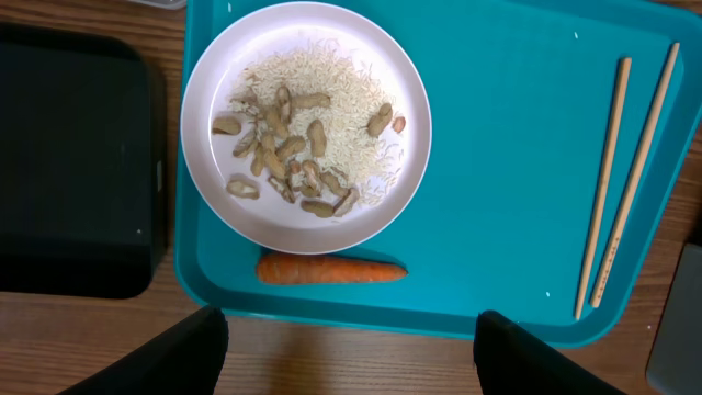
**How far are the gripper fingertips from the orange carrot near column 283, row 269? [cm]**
~20.1 centimetres.

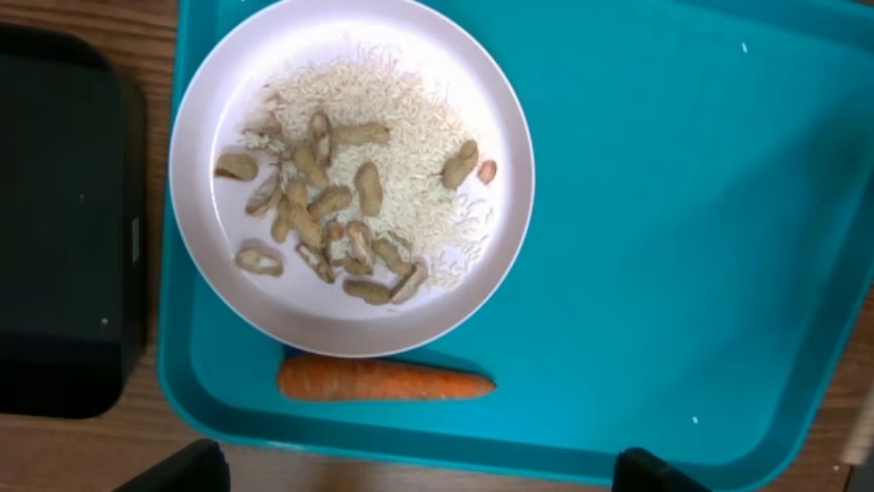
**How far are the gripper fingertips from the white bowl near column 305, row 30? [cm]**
~23.0 centimetres.

